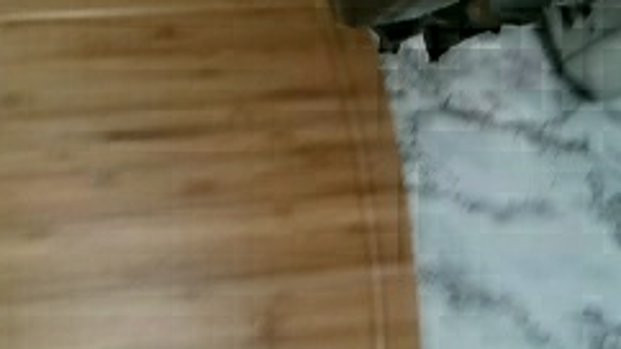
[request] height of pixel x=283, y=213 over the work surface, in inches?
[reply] 0.7
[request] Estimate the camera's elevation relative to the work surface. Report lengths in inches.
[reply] 16.2
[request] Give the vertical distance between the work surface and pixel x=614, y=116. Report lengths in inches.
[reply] 0.0
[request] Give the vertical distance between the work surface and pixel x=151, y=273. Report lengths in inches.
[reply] 0.7
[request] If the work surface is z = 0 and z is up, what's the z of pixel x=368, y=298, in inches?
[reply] 0.6
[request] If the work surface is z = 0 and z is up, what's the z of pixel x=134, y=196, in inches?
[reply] 0.7
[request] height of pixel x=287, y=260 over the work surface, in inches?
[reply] 0.7
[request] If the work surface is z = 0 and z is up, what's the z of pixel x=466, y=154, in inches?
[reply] 0.0
